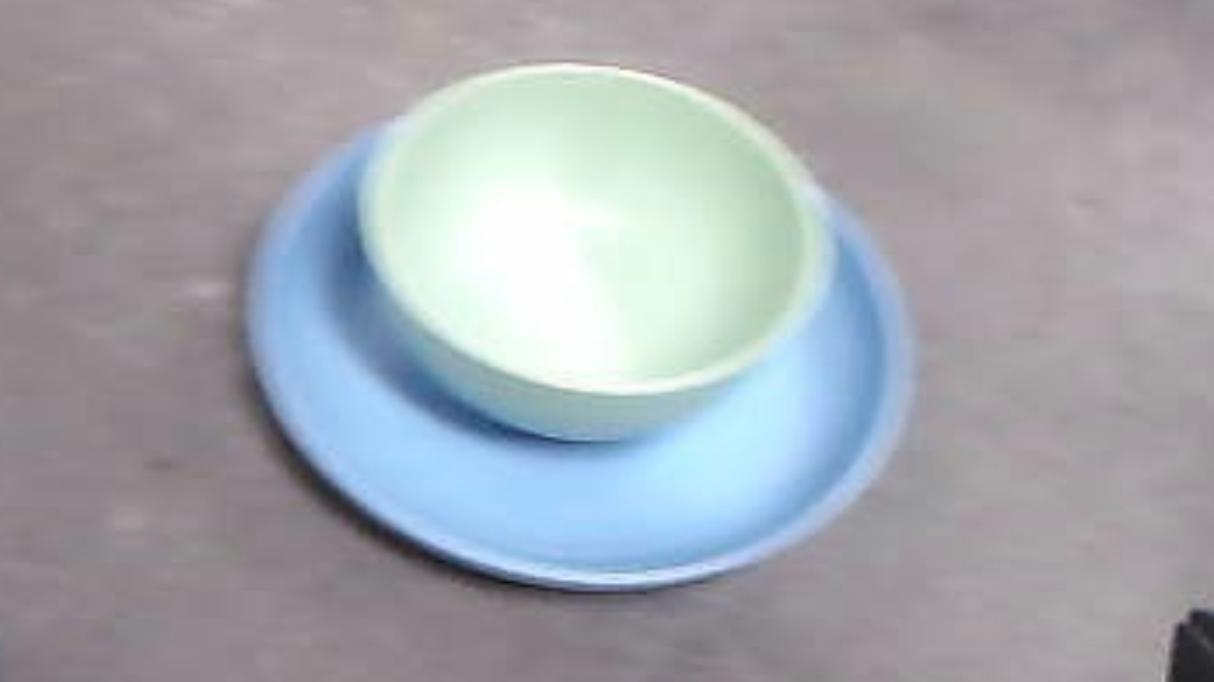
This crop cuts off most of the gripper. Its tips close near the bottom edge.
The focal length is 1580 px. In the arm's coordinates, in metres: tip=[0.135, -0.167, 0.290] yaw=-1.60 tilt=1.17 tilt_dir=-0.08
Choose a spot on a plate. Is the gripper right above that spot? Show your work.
Plate: at (792, 456)
Spot straight below the gripper: below the image
Error right in the image ≈ 0.089 m
Error up in the image ≈ 0.242 m
Image right, in the arm's axes = (cos(yaw), sin(yaw)) = (cos(-1.60), sin(-1.60)) = (-0.029, -1.000)
Image up, in the arm's axes = (-sin(yaw), cos(yaw)) = (1.000, -0.029)
Move = error right * image right + error up * image up = 0.089 * (-0.029, -1.000) + 0.242 * (1.000, -0.029) = (0.239, -0.096) m
New position = tip + move = (0.135, -0.167) + (0.239, -0.096) = (0.374, -0.263) m
Distance to move = sqrt(0.239^2 + (-0.096)^2) = 0.258 m
Lined up (within 0.02 m)? 0.258 >= 0.02, so no
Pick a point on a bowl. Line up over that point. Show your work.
Bowl: at (589, 239)
Spot straight below the gripper: below the image
Error right in the image ≈ 0.026 m
Error up in the image ≈ 0.322 m
Image right, in the arm's axes = (cos(yaw), sin(yaw)) = (cos(-1.60), sin(-1.60)) = (-0.029, -1.000)
Image up, in the arm's axes = (-sin(yaw), cos(yaw)) = (1.000, -0.029)
Move = error right * image right + error up * image up = 0.026 * (-0.029, -1.000) + 0.322 * (1.000, -0.029) = (0.321, -0.035) m
New position = tip + move = (0.135, -0.167) + (0.321, -0.035) = (0.456, -0.202) m
Distance to move = sqrt(0.321^2 + (-0.035)^2) = 0.323 m
Lined up already (within 0.02 m)? 0.323 >= 0.02, so no
